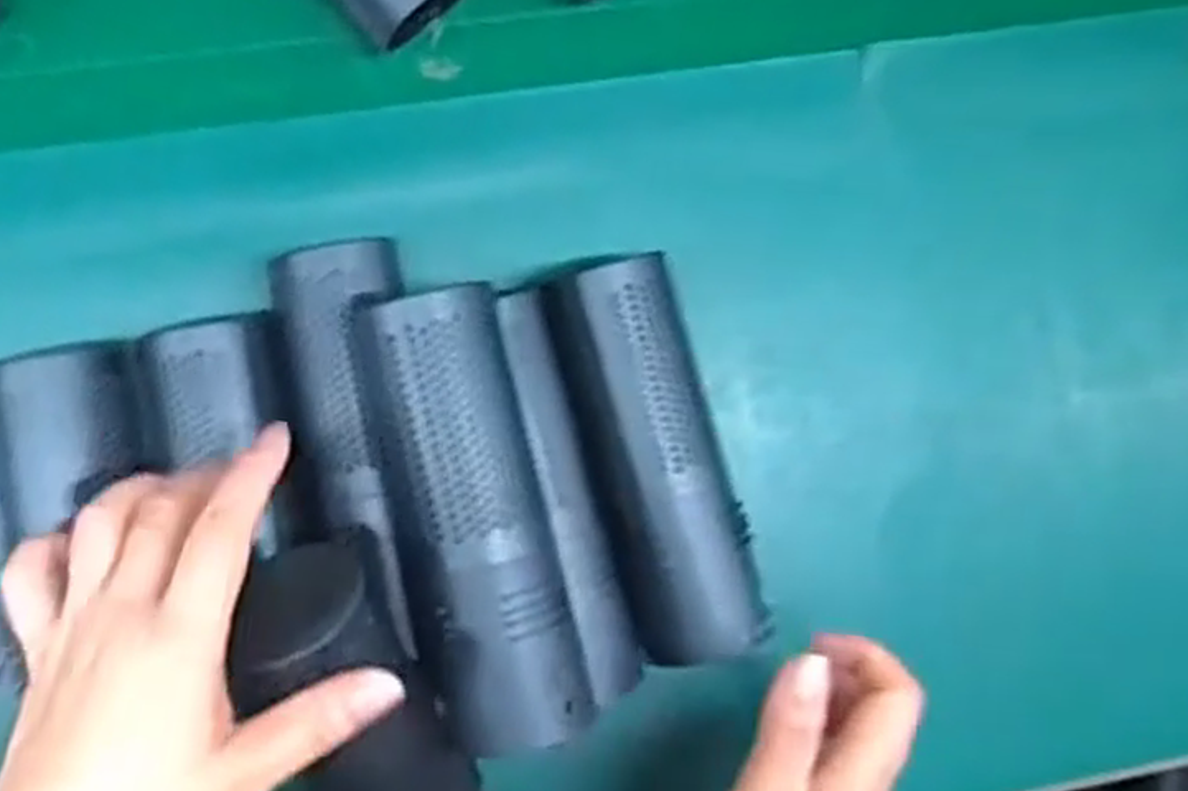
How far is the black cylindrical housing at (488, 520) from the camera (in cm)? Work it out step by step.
Endpoints: (411, 294), (523, 754)
Physical span ~ 17.2 cm
Span in pixels = sqrt((523 - 411)**2 + (754 - 294)**2) = 473 px
Focal length ~ 1200 px
Distance from the camera = focal length * physical span / span in pixels = 1200 * 17.2 / 473 = 43.6 cm
